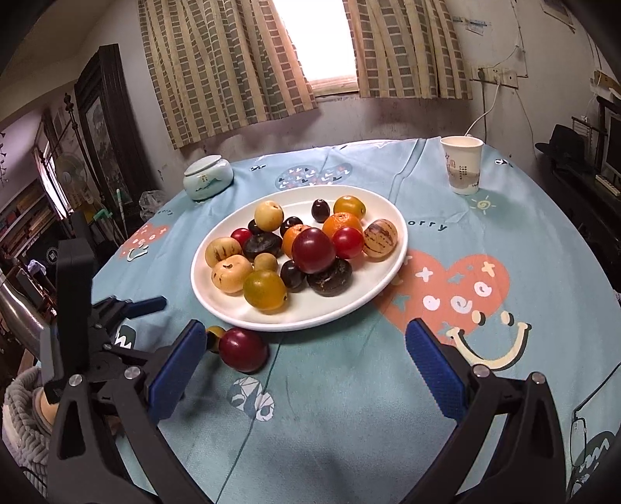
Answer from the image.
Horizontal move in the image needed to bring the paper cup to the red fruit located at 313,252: left.
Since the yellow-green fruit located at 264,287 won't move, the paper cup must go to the left in the image to meet it.
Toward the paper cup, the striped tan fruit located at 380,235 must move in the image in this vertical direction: up.
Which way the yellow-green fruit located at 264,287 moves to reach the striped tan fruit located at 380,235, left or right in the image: right.
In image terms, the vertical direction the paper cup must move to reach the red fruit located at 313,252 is down.
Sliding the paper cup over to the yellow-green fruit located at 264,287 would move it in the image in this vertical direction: down.
